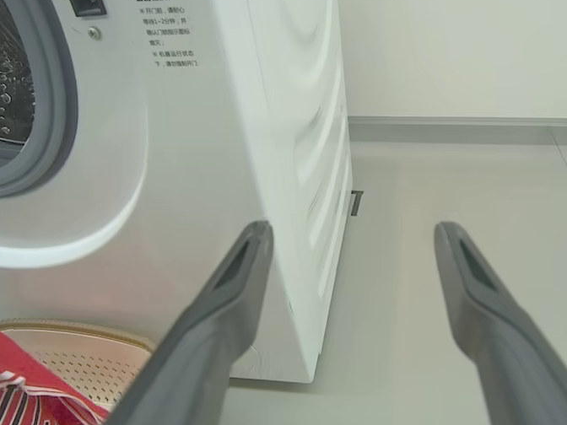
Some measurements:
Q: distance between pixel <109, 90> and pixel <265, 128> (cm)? 11.5 centimeters.
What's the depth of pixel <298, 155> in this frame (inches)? 17.1 inches.
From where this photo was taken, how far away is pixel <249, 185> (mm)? 323 millimeters.
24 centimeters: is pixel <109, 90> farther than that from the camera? Yes.
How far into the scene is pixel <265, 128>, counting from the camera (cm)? 33.4 centimeters.
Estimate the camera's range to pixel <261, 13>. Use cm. 32.4 centimeters.
